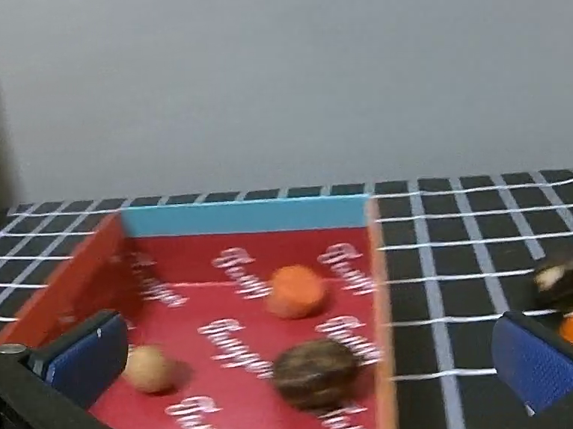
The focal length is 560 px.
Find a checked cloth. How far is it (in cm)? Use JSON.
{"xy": [461, 232], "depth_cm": 39.6}
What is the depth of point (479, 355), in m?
0.265
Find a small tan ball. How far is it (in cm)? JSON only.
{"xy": [147, 367], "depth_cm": 24.9}
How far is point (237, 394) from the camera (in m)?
0.254
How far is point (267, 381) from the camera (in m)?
0.262
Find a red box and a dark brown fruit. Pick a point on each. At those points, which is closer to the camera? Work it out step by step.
Red box: pixel (194, 337), depth ≈ 30.2 cm
Dark brown fruit: pixel (316, 374), depth ≈ 22.8 cm
Depths: 22.8 < 30.2
Closer: dark brown fruit
